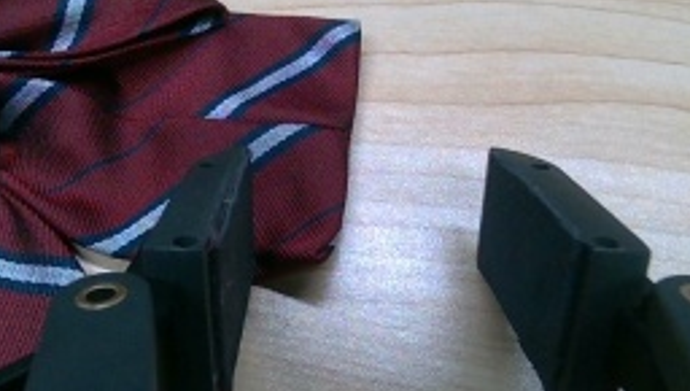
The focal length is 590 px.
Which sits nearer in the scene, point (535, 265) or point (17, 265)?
point (535, 265)

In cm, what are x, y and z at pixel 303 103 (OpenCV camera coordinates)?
(-0.9, -2.0, 12.5)

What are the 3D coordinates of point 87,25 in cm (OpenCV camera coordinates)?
(-5.5, -3.7, 12.2)

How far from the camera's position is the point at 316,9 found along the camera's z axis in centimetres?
14.3

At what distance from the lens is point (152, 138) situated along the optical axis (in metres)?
0.119

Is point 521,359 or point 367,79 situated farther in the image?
point 367,79

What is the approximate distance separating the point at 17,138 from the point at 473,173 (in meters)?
0.094

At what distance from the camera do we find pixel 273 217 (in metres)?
0.113

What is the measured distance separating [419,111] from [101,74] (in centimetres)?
7.0

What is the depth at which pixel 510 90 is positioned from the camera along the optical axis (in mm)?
134

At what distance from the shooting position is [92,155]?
0.378ft

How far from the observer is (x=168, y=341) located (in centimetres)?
7.0

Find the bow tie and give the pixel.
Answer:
[4, 136]

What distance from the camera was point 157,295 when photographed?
2.70 inches

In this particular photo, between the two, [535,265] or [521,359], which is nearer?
[535,265]

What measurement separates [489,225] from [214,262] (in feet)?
0.163

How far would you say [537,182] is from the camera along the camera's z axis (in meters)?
0.085

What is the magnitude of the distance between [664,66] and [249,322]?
0.111 metres
